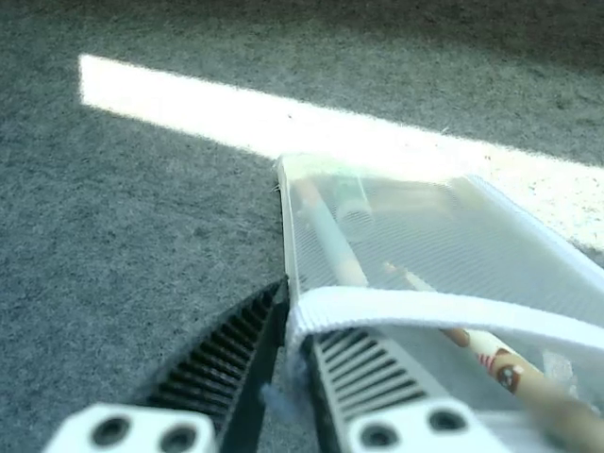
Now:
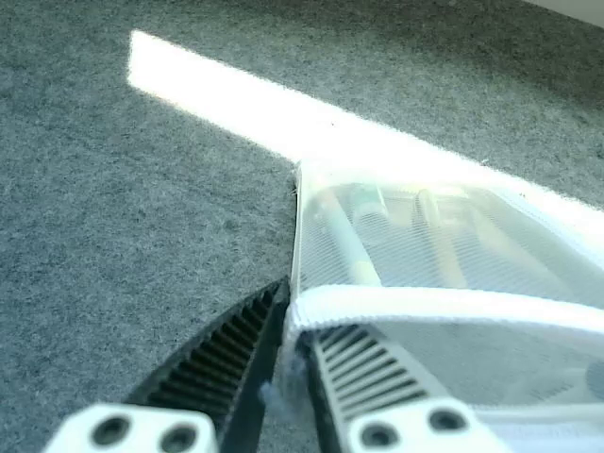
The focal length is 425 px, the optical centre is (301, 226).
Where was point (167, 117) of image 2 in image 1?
[124, 135]
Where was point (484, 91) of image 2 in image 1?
[437, 60]
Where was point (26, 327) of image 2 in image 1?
[12, 363]
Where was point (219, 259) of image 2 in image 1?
[194, 267]
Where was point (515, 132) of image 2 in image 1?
[473, 96]
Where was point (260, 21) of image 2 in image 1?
[204, 25]
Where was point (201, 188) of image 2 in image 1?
[167, 200]
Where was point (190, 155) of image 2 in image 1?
[151, 169]
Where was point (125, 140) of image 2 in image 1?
[86, 164]
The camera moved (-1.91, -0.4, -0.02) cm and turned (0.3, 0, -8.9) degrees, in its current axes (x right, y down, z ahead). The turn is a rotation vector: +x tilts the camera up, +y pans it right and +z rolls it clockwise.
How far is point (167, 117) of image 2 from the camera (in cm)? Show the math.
In image 1: (124, 135)
Lens distortion: small
Corrected for the turn = (124, 135) rotated by (-0.3, 0, 8.9) degrees = (140, 111)
Shift in x = 140 - 167 = -27 px
Pixels from centre = 140 - 301 = -161 px
Depth = (focal length * move right - pixels from centre * move ahead) / shift = (425 * (-1.91) - (-161) * (-0.02)) / (-27) = (-811.75 - 3.22) / (-27) = -814.97 / (-27) = 30.2 cm
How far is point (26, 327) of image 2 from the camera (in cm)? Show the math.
In image 1: (12, 363)
Lens distortion: small
Corrected for the turn = (12, 363) rotated by (-0.3, 0, 8.9) degrees = (-6, 319)
Shift in x = -6 - 26 = -32 px
Pixels from centre = -6 - 301 = -307 px
Depth = (focal length * move right - pixels from centre * move ahead) / shift = (425 * (-1.91) - (-307) * (-0.02)) / (-32) = (-811.75 - 6.14) / (-32) = -817.89 / (-32) = 25.6 cm
